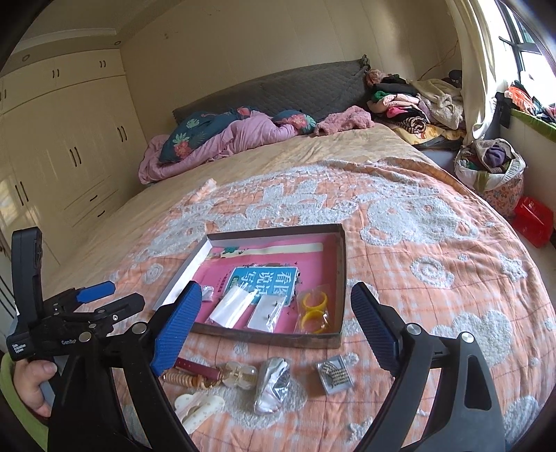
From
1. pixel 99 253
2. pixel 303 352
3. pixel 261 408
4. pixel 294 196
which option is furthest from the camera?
pixel 99 253

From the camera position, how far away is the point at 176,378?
8.76 inches

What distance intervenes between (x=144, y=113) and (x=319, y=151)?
8.697 ft

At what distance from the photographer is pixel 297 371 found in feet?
0.719

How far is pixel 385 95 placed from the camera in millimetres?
1249

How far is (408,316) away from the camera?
0.730 ft

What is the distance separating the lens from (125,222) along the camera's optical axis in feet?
3.030

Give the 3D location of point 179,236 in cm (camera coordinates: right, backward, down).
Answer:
(-28.5, -58.4, 2.5)

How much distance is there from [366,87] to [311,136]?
3.002 feet

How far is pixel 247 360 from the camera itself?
0.245 metres

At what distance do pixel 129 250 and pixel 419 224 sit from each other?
857 millimetres

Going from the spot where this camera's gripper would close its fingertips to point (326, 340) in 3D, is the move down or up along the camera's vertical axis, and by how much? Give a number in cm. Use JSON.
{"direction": "down", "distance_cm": 9.4}

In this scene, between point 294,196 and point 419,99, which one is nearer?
point 294,196

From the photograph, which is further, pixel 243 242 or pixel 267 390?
pixel 243 242

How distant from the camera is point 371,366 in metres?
0.192

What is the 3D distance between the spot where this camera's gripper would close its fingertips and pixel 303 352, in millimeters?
167

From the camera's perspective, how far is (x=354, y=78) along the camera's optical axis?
59.70 inches

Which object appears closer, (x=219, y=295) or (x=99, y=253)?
(x=219, y=295)

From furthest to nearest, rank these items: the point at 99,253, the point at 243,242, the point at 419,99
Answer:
the point at 419,99
the point at 99,253
the point at 243,242

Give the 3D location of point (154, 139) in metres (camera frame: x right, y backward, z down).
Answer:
(-1.109, -1.594, -0.803)

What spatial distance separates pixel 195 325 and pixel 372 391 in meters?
0.251

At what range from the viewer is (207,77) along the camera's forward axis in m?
1.889

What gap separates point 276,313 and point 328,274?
0.110m

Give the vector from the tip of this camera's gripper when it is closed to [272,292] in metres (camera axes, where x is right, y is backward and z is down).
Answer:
(-0.006, -0.202, 0.066)

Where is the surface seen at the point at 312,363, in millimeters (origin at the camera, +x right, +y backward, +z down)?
(44, -222, 167)

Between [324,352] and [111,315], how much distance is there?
23.8 cm

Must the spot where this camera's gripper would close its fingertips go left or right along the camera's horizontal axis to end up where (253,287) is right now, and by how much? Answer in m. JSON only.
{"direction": "left", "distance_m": 0.039}
